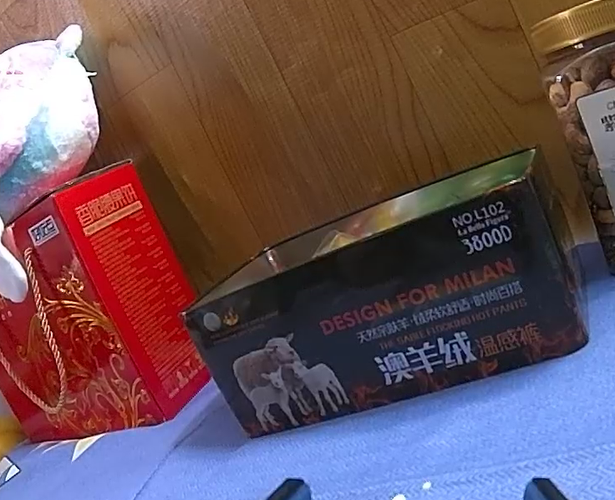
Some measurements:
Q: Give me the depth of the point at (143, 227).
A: 50.8 centimetres
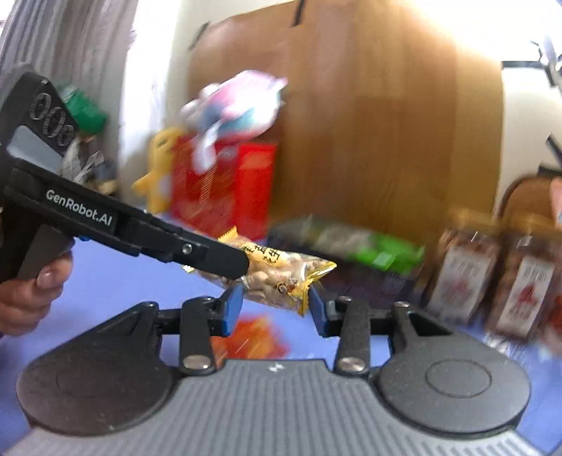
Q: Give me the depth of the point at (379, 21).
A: 32.5 centimetres
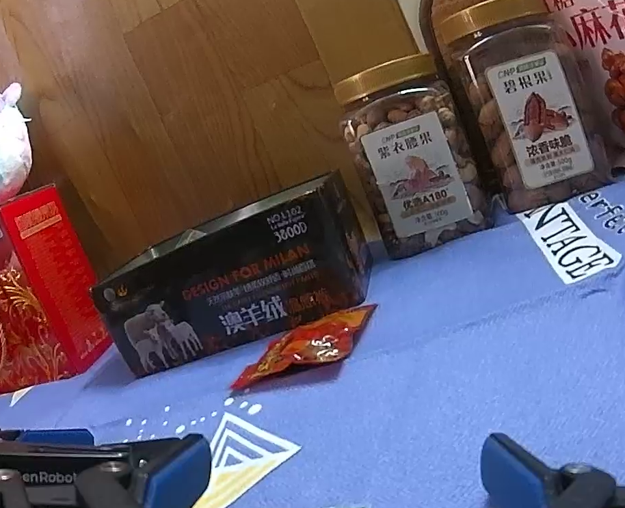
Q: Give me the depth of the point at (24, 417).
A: 41.0 centimetres
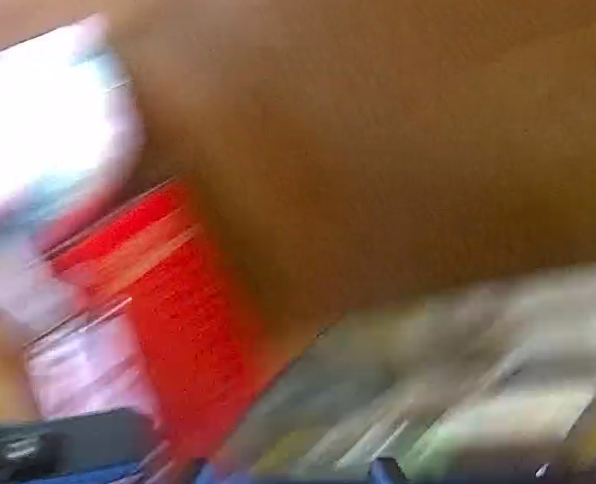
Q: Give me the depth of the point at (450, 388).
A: 25.6 centimetres
